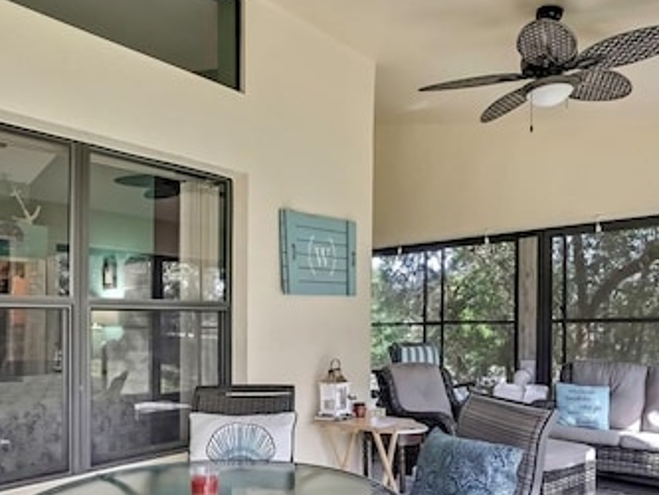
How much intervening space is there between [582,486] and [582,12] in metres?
2.93

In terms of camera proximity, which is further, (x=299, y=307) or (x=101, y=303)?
(x=299, y=307)

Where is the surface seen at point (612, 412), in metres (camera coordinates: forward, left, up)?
(4.92, -2.34, -1.39)

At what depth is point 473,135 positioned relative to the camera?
6825mm

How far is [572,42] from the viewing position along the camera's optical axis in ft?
11.5

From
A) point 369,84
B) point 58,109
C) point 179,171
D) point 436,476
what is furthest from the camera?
point 369,84

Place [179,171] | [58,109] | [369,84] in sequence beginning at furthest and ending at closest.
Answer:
1. [369,84]
2. [179,171]
3. [58,109]

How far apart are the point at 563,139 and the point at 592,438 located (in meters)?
3.01

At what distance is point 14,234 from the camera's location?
260 cm

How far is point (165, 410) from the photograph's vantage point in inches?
125

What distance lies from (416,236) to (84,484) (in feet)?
18.9

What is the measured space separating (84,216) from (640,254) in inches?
200

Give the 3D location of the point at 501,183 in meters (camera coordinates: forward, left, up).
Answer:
(6.60, -1.83, 0.66)

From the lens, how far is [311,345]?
13.1 feet

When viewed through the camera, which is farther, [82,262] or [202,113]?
[202,113]

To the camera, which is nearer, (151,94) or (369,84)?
(151,94)

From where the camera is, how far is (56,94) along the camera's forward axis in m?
2.68

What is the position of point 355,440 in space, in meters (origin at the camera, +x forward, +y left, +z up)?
(4.17, -0.18, -1.42)

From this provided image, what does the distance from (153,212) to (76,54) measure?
876mm

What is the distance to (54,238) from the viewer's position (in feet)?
9.01

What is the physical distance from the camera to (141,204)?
10.5 feet

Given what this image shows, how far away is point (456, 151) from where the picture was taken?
697 cm

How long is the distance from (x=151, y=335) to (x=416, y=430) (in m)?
1.80
